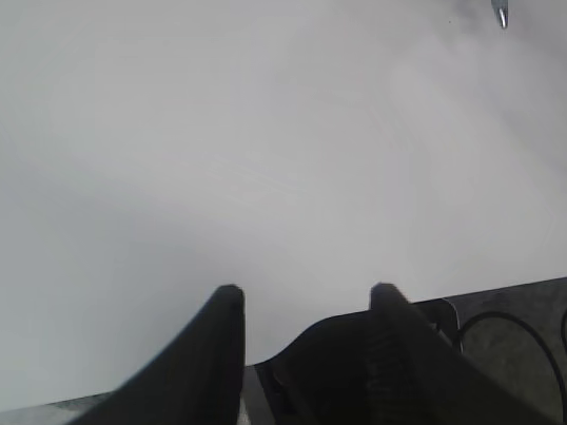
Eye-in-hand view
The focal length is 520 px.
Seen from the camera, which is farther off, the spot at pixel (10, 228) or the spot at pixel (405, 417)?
The spot at pixel (10, 228)
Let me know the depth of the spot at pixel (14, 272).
Roughly 0.351 metres
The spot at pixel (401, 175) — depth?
Roughly 0.393 metres
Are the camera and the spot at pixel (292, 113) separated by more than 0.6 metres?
No
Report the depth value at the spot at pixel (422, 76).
Roughly 0.394 metres
